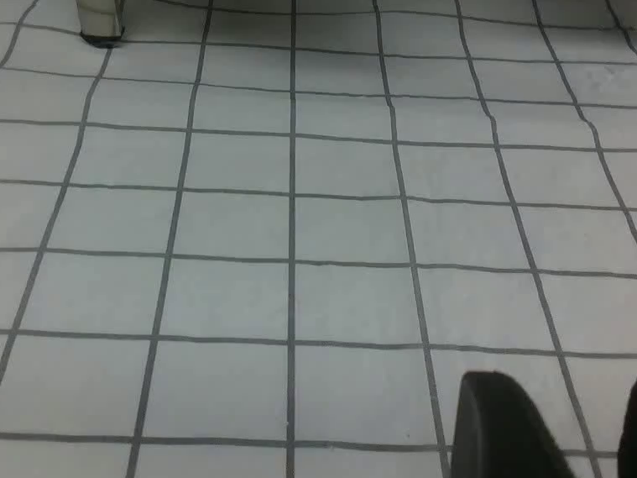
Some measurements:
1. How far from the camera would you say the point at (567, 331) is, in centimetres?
Roughly 28.0 cm from the viewpoint.
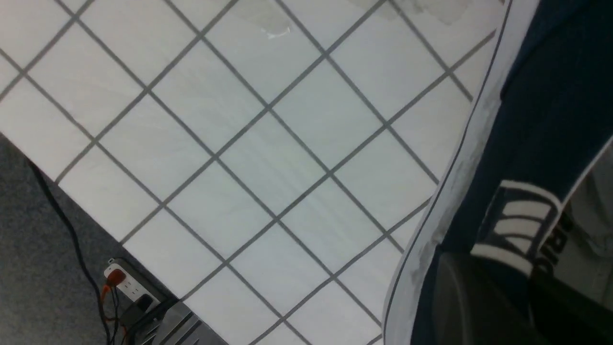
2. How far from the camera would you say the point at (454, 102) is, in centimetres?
Roughly 22.0 cm from the viewpoint.
